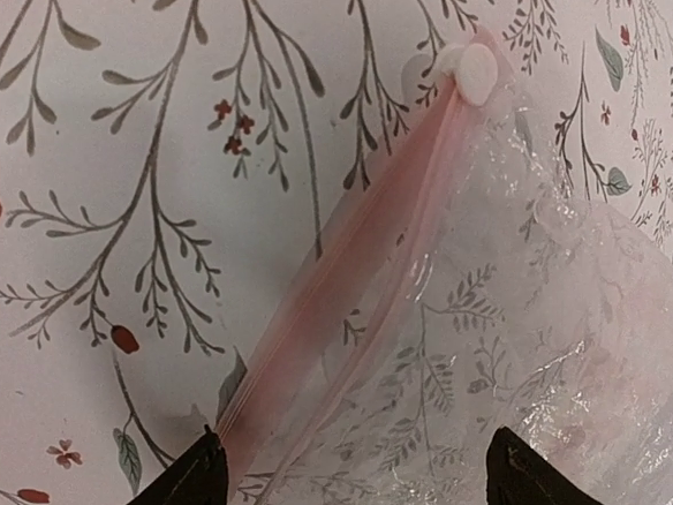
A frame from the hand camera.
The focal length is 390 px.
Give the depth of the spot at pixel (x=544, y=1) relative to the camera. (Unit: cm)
11.0 cm.
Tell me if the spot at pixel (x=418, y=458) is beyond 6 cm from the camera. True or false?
True.
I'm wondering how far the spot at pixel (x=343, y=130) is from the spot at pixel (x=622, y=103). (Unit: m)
0.153 m.
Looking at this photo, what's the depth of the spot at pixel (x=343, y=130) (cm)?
9.4 cm.
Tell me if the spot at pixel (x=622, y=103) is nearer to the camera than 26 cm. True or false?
True.
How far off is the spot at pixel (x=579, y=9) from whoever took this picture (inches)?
4.7 in.
